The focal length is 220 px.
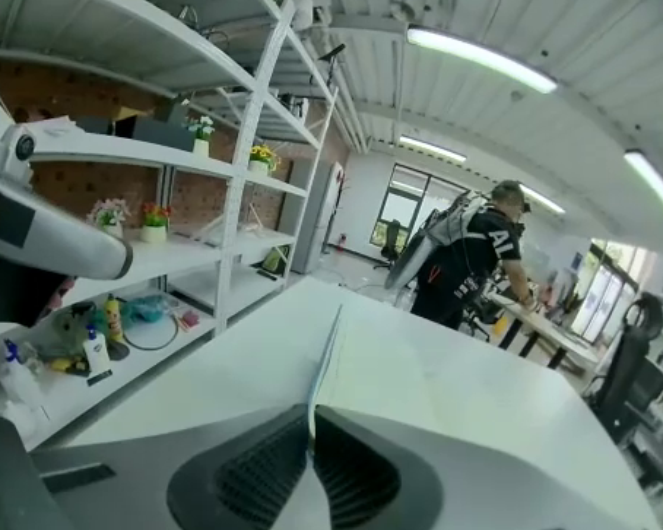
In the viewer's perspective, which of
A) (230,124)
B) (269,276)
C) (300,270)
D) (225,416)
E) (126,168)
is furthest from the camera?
(300,270)

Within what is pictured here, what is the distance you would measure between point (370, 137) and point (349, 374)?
225.91 inches

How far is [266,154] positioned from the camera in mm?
1233

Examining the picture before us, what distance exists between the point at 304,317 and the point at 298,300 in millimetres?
62

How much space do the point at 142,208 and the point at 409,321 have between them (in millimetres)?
1551

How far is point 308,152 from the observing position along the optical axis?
3164mm

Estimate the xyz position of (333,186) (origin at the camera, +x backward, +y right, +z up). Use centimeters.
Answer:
(-284.4, 3.6, 102.1)

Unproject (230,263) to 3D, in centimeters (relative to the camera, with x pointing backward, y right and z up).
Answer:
(-116.5, -56.4, 1.9)

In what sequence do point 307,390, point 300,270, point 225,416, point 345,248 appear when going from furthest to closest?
point 345,248 > point 300,270 > point 307,390 > point 225,416

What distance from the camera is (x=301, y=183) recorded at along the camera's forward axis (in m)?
2.717

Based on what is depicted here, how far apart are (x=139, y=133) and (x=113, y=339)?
2.858 ft

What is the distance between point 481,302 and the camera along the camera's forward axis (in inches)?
105.54

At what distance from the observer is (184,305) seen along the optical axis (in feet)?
3.879

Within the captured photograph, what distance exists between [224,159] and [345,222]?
4.088 metres

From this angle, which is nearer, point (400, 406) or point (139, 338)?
point (400, 406)

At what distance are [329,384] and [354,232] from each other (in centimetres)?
551.8

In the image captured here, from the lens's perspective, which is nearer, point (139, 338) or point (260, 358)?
point (260, 358)

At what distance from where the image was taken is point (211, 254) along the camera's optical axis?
1.005 m

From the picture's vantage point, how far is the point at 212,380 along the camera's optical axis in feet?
0.585

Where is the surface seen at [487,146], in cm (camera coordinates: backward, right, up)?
(-311.2, 251.8, 198.1)

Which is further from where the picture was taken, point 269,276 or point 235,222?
point 269,276

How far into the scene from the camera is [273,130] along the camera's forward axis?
163.5 cm

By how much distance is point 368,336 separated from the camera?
0.355 meters
